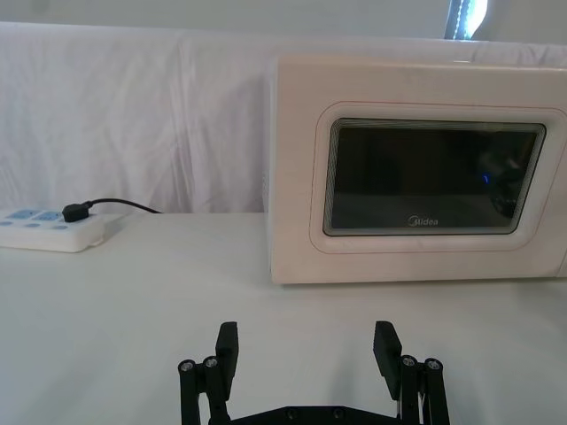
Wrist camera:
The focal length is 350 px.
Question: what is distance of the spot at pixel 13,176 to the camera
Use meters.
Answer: around 0.628 m

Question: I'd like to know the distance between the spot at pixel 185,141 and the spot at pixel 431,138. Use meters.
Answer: around 0.440 m

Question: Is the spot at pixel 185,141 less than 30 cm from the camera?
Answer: no

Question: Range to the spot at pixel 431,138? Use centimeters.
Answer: around 35.0 cm

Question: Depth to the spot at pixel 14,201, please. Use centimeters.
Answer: around 64.4 cm

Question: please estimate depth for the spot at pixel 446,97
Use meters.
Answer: around 0.330 m

